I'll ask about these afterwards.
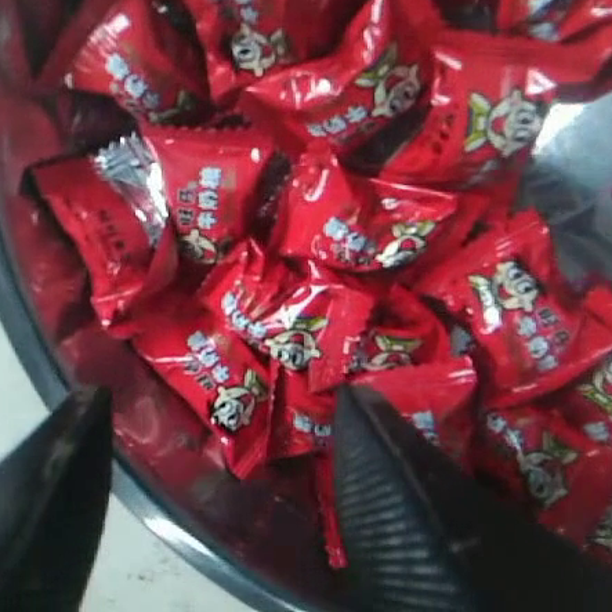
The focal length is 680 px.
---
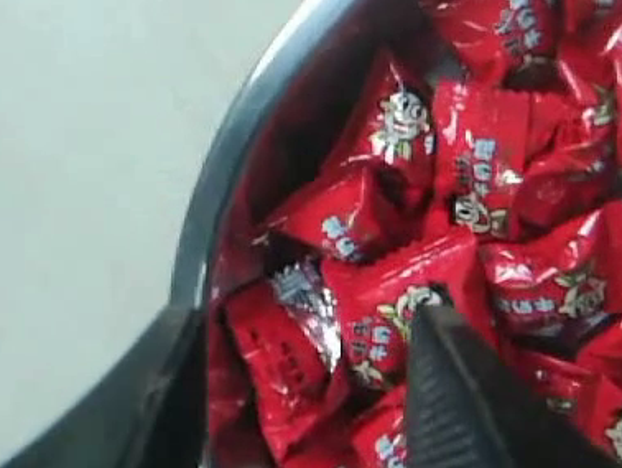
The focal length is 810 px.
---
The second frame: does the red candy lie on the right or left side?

right

